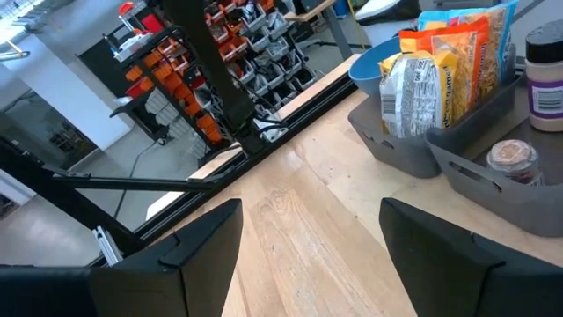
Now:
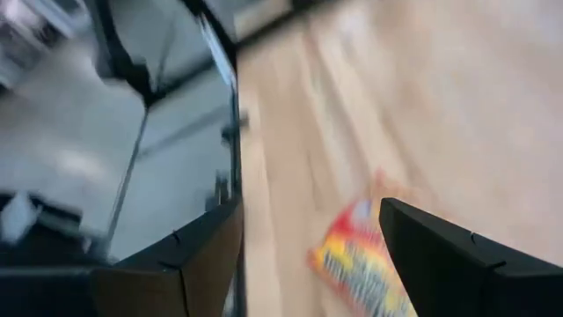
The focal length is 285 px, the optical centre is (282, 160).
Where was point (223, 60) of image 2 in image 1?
[105, 234]
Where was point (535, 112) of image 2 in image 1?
[380, 276]
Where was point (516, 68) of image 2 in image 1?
[362, 220]
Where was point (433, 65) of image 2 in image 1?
[298, 219]
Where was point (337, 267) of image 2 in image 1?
out of view
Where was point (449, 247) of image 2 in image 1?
on the gripper
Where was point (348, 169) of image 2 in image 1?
out of view
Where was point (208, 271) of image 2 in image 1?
on the gripper
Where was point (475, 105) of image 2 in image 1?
[332, 268]
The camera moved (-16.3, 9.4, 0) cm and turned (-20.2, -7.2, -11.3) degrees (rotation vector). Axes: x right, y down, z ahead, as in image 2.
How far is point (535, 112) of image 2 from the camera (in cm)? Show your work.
Same point in image 1: (380, 276)
Lens distortion: small
With the camera's turn undone = (380, 276) rotated by (20.2, 7.2, 11.3) degrees = (397, 192)
Disparity in x = 397 - 535 = -138 px
Pixels from centre = 397 - 282 = 115 px
Depth = (focal length * move right - pixels from centre * move ahead) / disparity = (285 * (-16.3) - 115 * 0) / (-138) = (-4645.5 - 0) / (-138) = -4645.5 / (-138) = 33.7 cm
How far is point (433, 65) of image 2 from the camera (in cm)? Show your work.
Same point in image 1: (298, 219)
Lens distortion: small
With the camera's turn undone = (298, 219) rotated by (20.2, 7.2, 11.3) degrees = (332, 124)
Disparity in x = 332 - 433 = -101 px
Pixels from centre = 332 - 282 = 50 px
Depth = (focal length * move right - pixels from centre * move ahead) / disparity = (285 * (-16.3) - 50 * 0) / (-101) = (-4645.5 - 0) / (-101) = -4645.5 / (-101) = 46.0 cm
